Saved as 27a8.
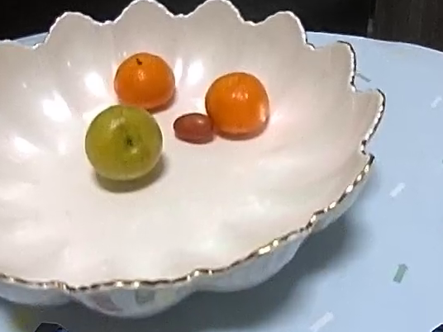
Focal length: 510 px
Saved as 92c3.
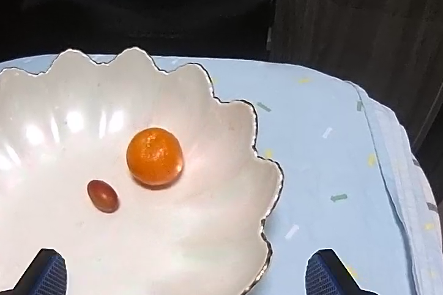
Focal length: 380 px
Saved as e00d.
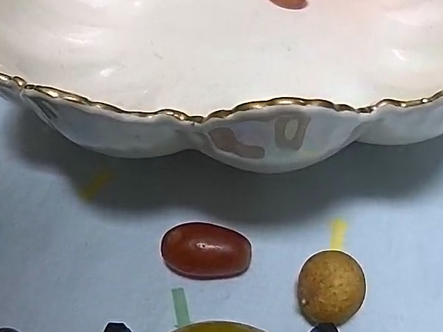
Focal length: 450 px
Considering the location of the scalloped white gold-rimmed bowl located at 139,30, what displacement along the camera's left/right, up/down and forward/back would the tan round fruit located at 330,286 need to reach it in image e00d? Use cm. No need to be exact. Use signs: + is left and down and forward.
8, -12, 10

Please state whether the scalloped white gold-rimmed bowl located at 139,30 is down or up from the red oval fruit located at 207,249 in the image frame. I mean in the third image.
up

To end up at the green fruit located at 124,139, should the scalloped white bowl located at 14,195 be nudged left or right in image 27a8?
right

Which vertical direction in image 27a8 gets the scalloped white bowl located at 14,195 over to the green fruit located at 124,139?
up

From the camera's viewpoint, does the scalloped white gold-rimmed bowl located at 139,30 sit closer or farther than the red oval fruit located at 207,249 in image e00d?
farther

